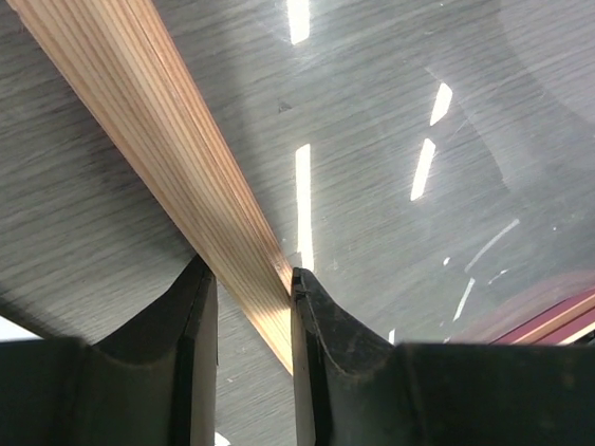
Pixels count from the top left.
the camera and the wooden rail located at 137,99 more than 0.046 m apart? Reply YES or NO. YES
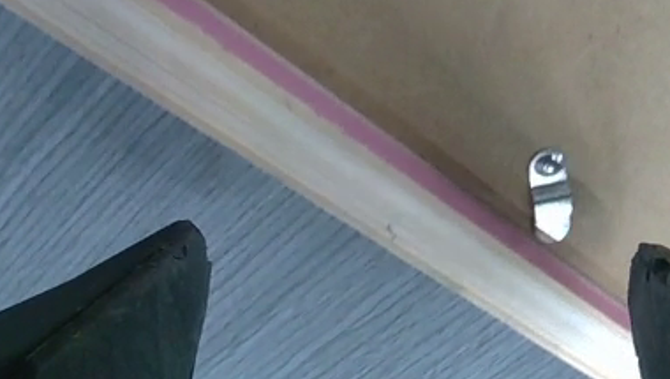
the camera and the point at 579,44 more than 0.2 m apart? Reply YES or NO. NO
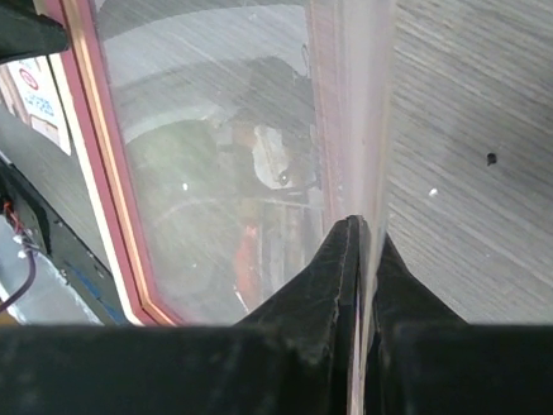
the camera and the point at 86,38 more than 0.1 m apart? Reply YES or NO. YES
